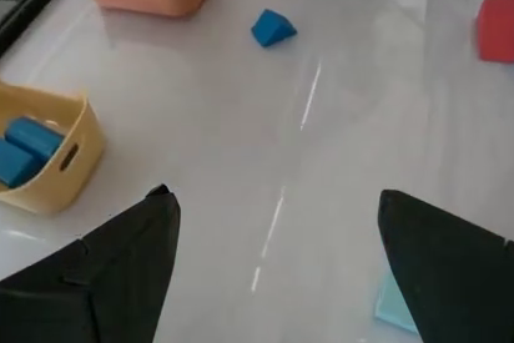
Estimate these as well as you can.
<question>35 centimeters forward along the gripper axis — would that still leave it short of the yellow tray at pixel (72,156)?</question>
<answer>no</answer>
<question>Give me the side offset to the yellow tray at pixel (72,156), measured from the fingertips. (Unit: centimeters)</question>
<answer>14.6 centimeters to the left</answer>
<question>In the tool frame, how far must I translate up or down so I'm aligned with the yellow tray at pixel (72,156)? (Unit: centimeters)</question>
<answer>6.9 centimeters down</answer>
